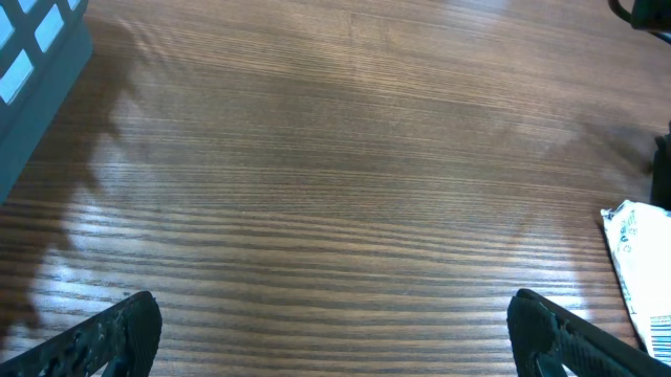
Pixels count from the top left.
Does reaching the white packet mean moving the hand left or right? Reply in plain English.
Confirmed: right.
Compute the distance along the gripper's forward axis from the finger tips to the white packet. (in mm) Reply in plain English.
It's 137 millimetres.
